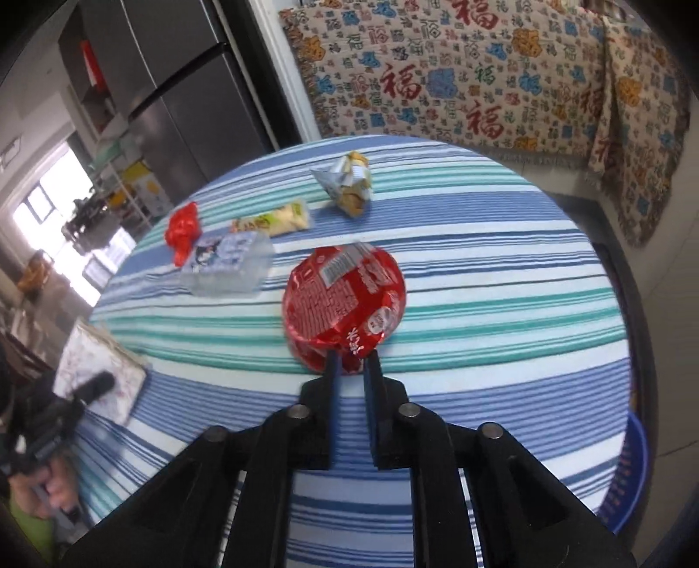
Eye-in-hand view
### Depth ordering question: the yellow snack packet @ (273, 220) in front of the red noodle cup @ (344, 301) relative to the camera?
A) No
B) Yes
A) No

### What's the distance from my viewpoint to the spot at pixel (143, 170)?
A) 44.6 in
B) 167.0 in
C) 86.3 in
A) 44.6 in

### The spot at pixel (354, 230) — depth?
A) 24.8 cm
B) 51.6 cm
A) 24.8 cm

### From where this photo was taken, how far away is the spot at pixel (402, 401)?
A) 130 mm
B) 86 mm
B) 86 mm

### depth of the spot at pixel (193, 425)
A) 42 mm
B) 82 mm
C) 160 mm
C) 160 mm

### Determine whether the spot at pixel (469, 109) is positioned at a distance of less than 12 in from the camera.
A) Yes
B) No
B) No

